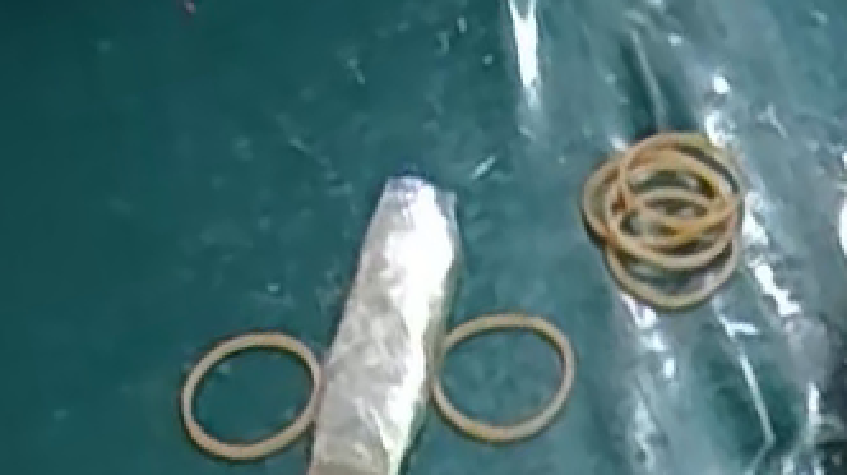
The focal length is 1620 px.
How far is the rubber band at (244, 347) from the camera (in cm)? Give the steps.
Opposite edges: (178, 394), (321, 394)
True size ~ 3.0 cm
Apparent size = 321 - 178 = 143 px
Distance = focal length * true size / apparent size = 1620 * 3.0 / 143 = 34.0 cm
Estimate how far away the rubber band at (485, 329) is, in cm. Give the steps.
Opposite edges: (429, 377), (576, 377)
True size ~ 3.0 cm
Apparent size = 576 - 429 = 147 px
Distance = focal length * true size / apparent size = 1620 * 3.0 / 147 = 33.1 cm
